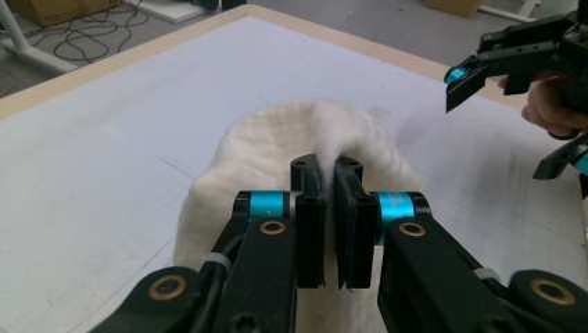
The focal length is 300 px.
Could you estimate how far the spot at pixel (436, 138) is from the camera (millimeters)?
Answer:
329
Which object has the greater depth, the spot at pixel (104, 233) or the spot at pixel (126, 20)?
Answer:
spot at pixel (126, 20)
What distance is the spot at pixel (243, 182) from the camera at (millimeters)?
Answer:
131
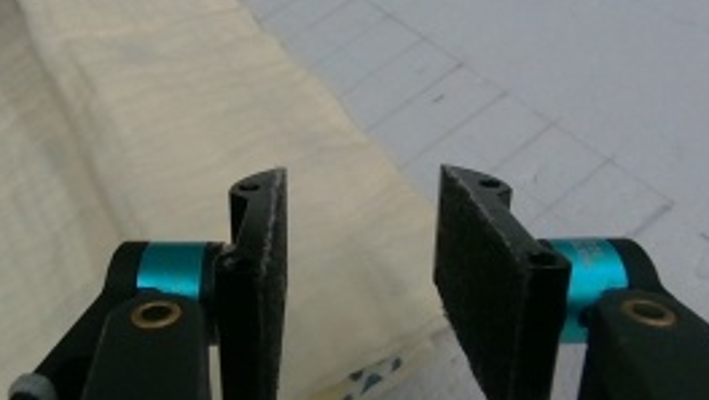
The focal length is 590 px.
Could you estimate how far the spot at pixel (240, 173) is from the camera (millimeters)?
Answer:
191
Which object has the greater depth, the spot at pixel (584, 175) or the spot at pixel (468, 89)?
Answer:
spot at pixel (468, 89)
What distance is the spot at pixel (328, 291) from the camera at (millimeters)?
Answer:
162
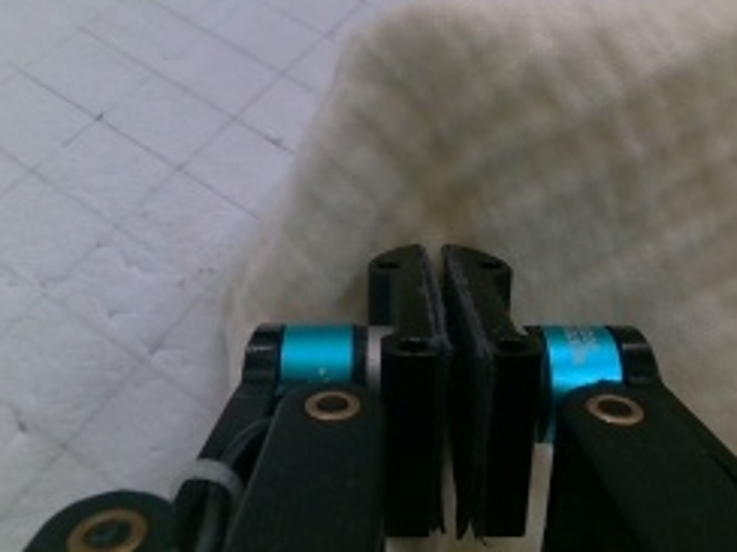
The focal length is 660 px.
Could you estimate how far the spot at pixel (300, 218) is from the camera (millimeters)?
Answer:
125
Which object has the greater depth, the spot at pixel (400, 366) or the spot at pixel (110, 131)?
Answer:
spot at pixel (110, 131)
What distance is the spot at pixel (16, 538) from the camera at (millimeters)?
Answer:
104
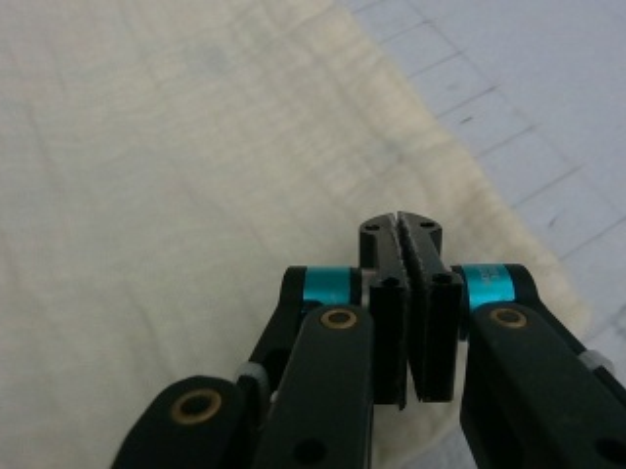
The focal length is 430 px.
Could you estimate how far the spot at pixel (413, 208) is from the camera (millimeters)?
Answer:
123
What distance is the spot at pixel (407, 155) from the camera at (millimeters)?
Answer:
131
